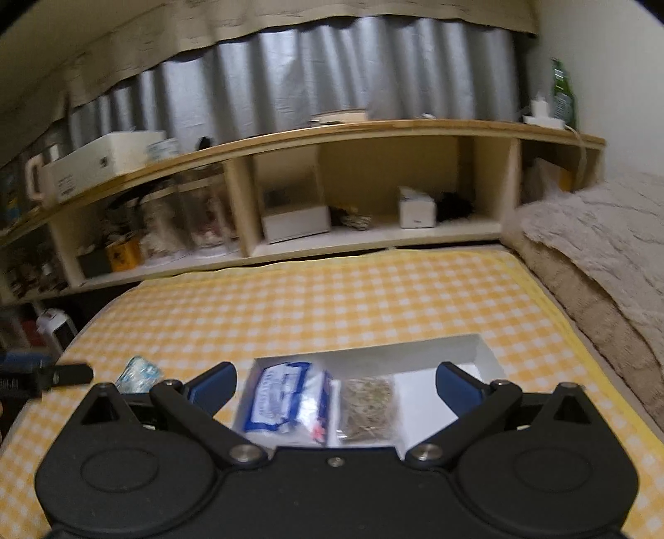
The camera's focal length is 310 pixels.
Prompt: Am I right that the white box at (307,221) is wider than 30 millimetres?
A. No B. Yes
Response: B. Yes

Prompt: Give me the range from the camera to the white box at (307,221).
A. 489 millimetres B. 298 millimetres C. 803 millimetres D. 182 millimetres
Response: C. 803 millimetres

